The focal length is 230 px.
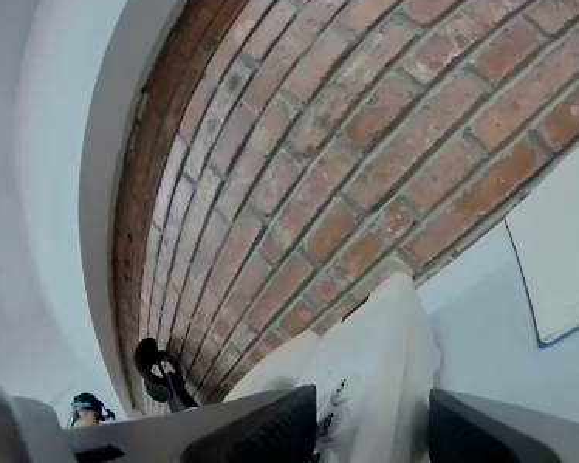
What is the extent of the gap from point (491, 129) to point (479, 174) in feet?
0.202

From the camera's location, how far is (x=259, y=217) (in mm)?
438

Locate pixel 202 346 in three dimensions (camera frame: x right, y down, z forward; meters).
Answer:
(-0.290, 0.340, 0.696)

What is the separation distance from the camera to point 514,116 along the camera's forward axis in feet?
0.648

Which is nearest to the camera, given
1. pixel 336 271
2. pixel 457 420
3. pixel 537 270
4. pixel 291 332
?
pixel 457 420

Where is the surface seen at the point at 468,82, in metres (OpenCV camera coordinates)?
(0.205, -0.203, 0.222)

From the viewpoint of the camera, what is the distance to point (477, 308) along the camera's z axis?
15.3cm

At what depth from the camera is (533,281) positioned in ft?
0.351

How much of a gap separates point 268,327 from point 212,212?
0.269 m

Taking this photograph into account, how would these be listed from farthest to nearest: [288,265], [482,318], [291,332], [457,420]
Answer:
[291,332] > [288,265] > [482,318] > [457,420]

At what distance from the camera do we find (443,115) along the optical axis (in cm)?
24.8

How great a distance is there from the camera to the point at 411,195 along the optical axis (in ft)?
0.962

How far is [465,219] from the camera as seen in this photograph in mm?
258

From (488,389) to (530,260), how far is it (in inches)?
4.55

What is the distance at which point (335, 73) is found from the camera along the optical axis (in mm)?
312

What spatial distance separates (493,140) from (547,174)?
0.089 metres

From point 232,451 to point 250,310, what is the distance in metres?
0.493

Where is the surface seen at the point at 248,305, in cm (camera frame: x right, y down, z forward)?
(-9.6, 16.1, 52.0)

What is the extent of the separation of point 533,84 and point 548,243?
0.232 m

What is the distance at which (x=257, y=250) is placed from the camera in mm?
460

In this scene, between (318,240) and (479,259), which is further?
(318,240)

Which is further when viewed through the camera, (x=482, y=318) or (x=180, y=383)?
(x=180, y=383)

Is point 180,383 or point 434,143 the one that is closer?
point 434,143
